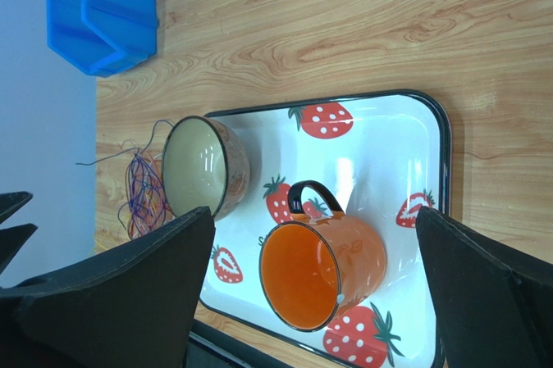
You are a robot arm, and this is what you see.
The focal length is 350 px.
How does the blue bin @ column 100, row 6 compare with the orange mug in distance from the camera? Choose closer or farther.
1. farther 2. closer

1.

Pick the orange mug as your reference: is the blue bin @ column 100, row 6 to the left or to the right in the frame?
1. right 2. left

2.

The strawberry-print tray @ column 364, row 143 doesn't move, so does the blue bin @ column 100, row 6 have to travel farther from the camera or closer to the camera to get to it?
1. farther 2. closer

2.

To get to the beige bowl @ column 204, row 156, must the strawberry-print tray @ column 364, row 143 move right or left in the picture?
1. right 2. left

2.

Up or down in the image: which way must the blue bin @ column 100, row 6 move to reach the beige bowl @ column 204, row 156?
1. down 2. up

1.

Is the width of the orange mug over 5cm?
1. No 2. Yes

2.

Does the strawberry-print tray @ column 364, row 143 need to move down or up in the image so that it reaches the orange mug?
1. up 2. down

2.

